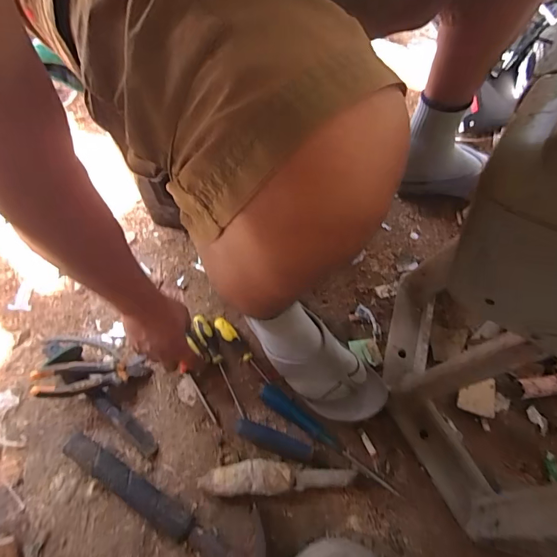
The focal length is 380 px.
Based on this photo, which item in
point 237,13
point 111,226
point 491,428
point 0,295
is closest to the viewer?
point 237,13

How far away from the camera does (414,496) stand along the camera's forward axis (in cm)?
54.1

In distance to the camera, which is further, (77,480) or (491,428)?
(491,428)

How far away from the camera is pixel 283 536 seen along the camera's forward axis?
0.505 metres

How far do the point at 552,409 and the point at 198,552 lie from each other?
0.560 metres

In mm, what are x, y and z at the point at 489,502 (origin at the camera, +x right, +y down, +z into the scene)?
(278, 295, 505)

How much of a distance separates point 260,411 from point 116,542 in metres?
0.245

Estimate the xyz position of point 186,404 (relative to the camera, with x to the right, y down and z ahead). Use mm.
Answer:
(-140, 191, 582)

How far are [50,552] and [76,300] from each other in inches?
14.05

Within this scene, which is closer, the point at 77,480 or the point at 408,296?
the point at 77,480

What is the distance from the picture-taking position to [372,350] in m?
0.628

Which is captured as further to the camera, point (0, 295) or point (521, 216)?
point (0, 295)

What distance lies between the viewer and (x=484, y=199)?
197 mm

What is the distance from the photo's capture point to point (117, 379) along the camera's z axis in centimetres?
56.3

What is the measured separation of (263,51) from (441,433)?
560 mm

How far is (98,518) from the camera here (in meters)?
0.505

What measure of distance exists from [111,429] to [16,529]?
6.26 inches

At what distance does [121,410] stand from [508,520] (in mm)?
515

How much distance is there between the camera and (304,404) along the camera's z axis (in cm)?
59.0

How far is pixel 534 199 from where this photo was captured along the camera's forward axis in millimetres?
173

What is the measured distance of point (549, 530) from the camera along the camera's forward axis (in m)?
0.379

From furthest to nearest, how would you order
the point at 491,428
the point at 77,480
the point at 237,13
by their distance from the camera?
the point at 491,428, the point at 77,480, the point at 237,13

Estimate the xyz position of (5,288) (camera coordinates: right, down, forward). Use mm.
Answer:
(-468, 17, 657)
